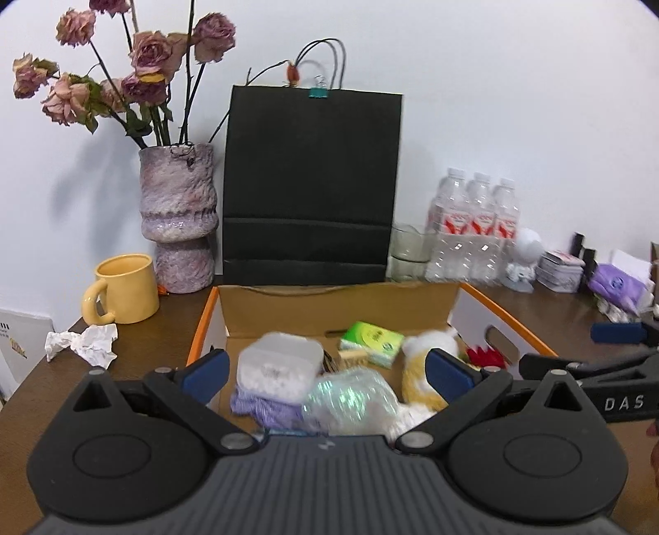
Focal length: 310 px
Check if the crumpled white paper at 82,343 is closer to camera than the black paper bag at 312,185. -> yes
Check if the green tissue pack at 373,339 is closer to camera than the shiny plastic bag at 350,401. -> no
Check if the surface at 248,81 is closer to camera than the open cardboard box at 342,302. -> no
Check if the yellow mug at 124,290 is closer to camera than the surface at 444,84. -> yes
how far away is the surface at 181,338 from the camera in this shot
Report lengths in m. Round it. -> approx. 0.35 metres
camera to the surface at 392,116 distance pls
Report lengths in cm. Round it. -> approx. 39 centimetres
